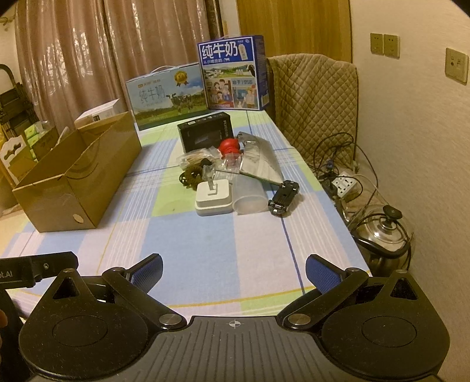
Guess how far the black box at <206, 132> is from the lens.
a: 19.8 inches
b: 9.0 inches
a: 19.8 inches
The black box at <206, 132> — how wide is it in reality?
a: 6.1 inches
b: 3.0 inches
b: 3.0 inches
Estimate, in the real 3D scene, the distance from the black box at <206, 132> to the cardboard box at <69, 190>.
a: 4.1 inches
b: 2.3 inches
c: 13.1 inches
d: 7.3 inches
c: 13.1 inches
From this vantage point, how far off is the cardboard box at <69, 190>?
a: 29.5 inches
b: 46.7 inches
c: 18.7 inches
d: 11.8 inches
d: 11.8 inches
